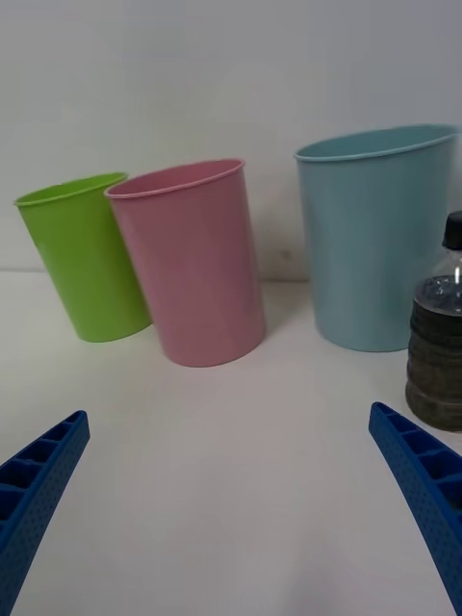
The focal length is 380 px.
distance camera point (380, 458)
316 millimetres.

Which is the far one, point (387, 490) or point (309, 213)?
Point (309, 213) lies farther out.

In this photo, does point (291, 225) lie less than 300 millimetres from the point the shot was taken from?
Nope

